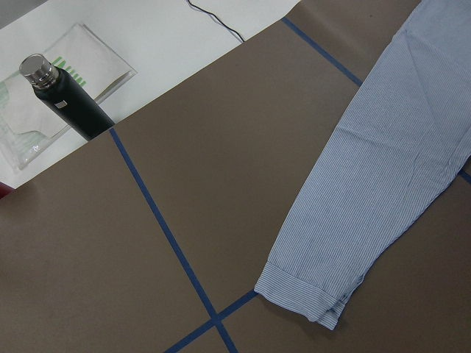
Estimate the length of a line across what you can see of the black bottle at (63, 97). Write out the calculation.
Physical size ≈ 6.6 cm
Edges: (52, 109), (77, 83)
Apparent size = √((77 − 52)² + (109 − 83)²) = 36 px
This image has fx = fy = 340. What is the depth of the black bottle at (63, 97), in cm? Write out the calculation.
Depth = focal length × physical size ÷ apparent size = 340 × 6.6 ÷ 36 = 62.3 cm
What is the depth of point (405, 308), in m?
0.43
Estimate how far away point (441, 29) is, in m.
0.59
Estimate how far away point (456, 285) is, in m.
0.43
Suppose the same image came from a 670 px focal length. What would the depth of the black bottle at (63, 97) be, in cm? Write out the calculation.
Depth = focal length × physical size ÷ apparent size = 670 × 6.6 ÷ 36 = 122.8 cm
